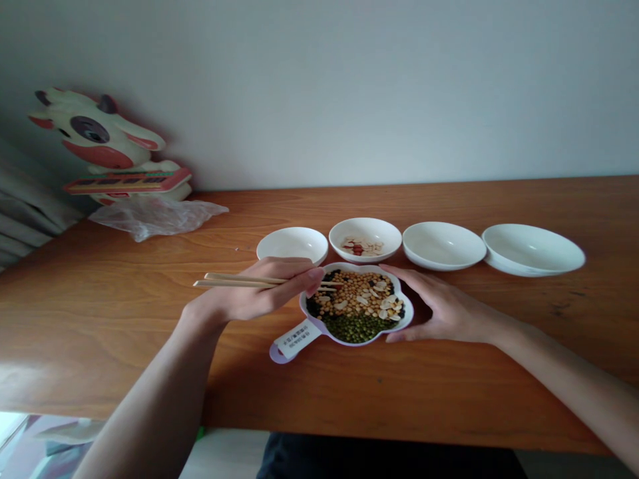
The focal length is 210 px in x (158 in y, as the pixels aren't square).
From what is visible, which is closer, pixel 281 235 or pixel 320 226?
pixel 281 235

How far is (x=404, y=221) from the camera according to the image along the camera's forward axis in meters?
0.44

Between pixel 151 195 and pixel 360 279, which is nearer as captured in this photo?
pixel 360 279

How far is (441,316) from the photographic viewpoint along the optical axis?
0.810ft

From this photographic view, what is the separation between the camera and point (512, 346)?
22.0 centimetres

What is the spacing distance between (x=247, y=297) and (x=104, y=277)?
38.7 cm

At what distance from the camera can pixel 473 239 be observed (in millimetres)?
324

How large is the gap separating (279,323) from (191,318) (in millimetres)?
135

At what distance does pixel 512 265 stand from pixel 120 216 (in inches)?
29.11

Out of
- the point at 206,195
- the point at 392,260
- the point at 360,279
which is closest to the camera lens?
the point at 360,279

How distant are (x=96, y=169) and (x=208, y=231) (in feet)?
1.30

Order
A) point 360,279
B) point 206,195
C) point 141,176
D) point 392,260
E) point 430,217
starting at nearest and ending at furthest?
point 360,279
point 392,260
point 430,217
point 141,176
point 206,195

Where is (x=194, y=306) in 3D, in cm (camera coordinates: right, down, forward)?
(-12.8, 9.1, 20.8)

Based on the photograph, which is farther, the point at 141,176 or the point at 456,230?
the point at 141,176

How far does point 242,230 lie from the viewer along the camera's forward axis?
46.2 cm

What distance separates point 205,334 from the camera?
0.632 ft

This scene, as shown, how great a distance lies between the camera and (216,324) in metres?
0.20

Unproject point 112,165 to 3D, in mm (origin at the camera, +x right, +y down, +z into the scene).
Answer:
(-498, -238, 492)

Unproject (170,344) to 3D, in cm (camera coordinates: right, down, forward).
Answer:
(-14.3, 13.3, 19.5)

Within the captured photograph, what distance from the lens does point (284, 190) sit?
59.2 cm

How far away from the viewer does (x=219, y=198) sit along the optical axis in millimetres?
571

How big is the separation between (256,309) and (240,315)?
2.1cm

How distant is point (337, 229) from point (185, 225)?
35.2 centimetres
